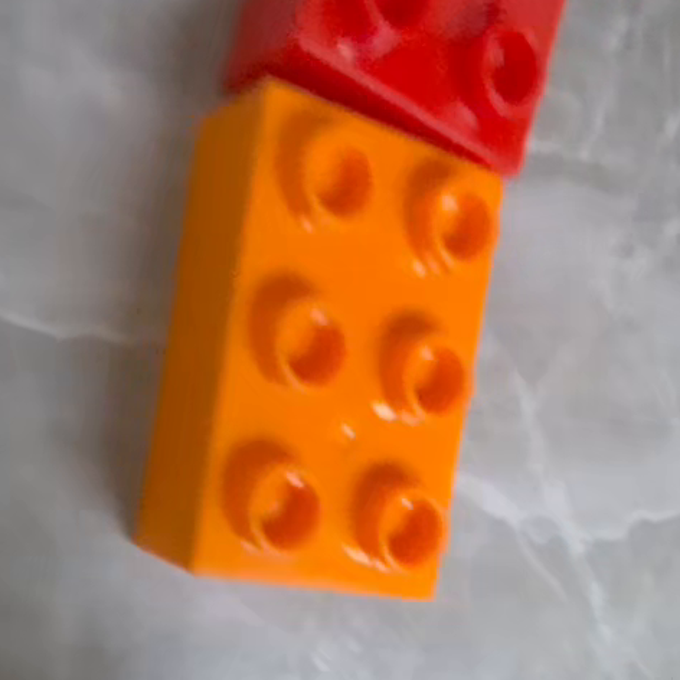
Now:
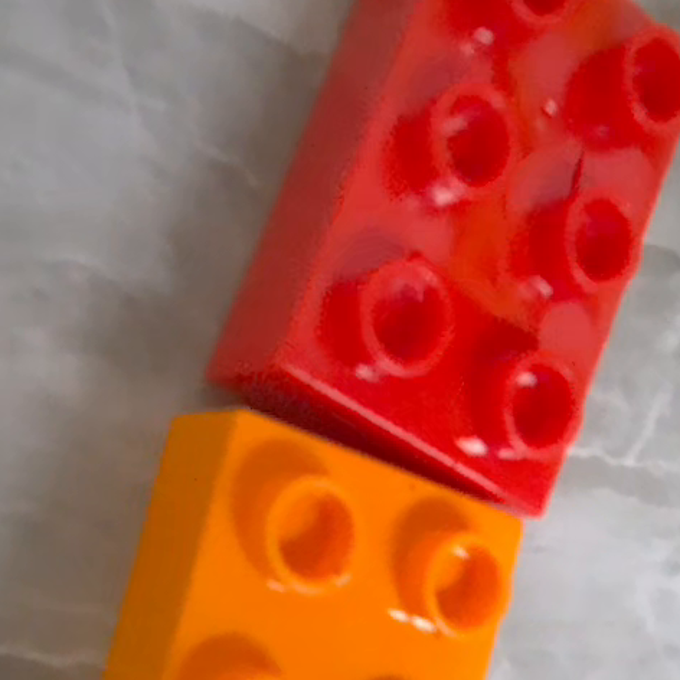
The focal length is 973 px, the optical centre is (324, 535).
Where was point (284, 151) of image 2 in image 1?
out of view
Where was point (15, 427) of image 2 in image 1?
[70, 134]
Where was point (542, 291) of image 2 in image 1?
out of view
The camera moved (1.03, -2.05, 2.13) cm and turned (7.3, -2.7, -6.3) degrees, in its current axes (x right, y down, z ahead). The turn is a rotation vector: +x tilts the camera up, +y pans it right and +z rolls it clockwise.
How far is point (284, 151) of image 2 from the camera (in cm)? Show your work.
In image 1: out of view, so can't triangulate
Depth by eye ~ 10.2 cm
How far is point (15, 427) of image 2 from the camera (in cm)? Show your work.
In image 1: (70, 134)
Lens distortion: small, but non-square pixels can throw off triangulation
Depth by eye ~ 9.2 cm
